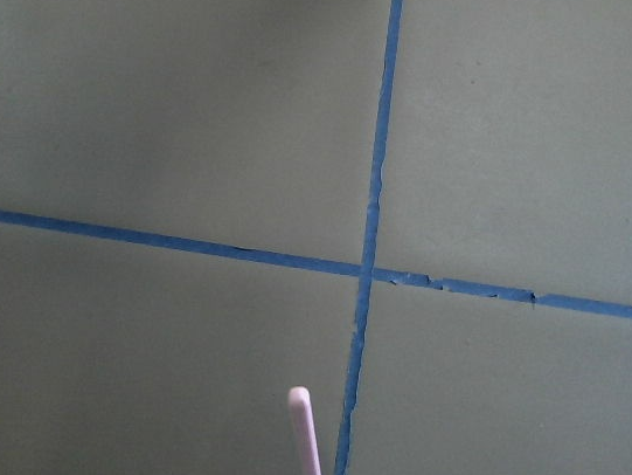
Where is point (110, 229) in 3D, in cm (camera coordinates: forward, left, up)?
(42.1, 16.1, 0.6)

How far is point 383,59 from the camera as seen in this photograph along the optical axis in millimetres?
485

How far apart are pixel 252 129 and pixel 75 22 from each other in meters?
0.197

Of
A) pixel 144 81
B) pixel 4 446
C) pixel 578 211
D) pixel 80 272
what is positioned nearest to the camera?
pixel 4 446

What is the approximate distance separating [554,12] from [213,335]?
424mm

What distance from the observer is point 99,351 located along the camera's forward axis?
388mm

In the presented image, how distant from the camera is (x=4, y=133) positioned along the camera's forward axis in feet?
1.469

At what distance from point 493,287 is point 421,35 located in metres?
0.238

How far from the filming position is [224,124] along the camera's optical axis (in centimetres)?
45.7

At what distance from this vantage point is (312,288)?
41.0 centimetres

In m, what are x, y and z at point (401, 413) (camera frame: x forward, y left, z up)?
(0.380, -0.060, -0.124)

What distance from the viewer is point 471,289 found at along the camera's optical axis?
413 millimetres

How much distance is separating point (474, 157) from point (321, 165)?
127 millimetres

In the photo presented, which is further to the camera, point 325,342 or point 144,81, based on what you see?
point 144,81

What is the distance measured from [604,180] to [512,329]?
15.4cm

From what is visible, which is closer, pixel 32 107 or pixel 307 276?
pixel 307 276

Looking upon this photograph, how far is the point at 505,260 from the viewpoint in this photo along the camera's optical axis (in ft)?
1.386

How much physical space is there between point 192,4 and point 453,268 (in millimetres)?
335

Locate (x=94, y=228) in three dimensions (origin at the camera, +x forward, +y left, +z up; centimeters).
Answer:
(42.1, 17.4, 0.7)

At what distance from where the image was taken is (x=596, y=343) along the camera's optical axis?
402mm

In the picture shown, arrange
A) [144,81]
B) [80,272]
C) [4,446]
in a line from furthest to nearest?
[144,81]
[80,272]
[4,446]

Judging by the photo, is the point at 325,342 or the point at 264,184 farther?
the point at 264,184

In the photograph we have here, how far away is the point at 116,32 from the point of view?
487 millimetres
